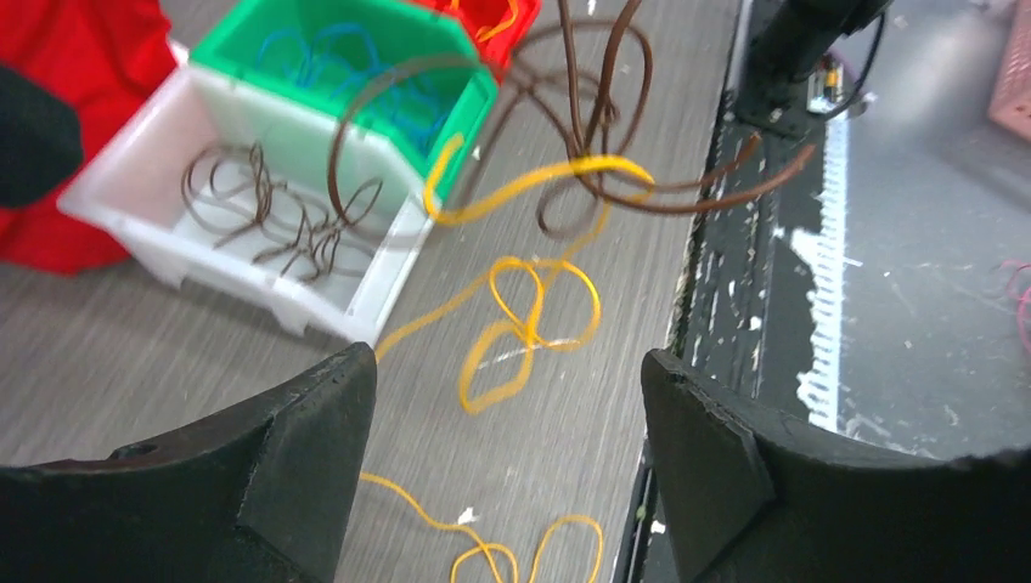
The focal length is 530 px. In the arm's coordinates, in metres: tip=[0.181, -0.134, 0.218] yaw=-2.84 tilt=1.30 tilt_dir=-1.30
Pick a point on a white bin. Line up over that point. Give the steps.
White bin: pixel (206, 109)
Going straight down, the gripper lands at: (465, 456)
Offset right in the image ~ -0.187 m
Offset up in the image ~ 0.212 m
Image right, in the arm's axes = (cos(yaw), sin(yaw)) = (cos(-2.84), sin(-2.84)) = (-0.955, -0.297)
Image up, in the arm's axes = (-sin(yaw), cos(yaw)) = (0.297, -0.955)
Move = offset right * image right + offset up * image up = -0.187 * (-0.955, -0.297) + 0.212 * (0.297, -0.955) = (0.242, -0.147) m
Goal = tip + move = (0.181, -0.134) + (0.242, -0.147) = (0.423, -0.281) m
Distance to move = sqrt(0.242**2 + (-0.147)**2) = 0.283 m
Already lined up (within 0.02 m)? 0.283 >= 0.02, so no
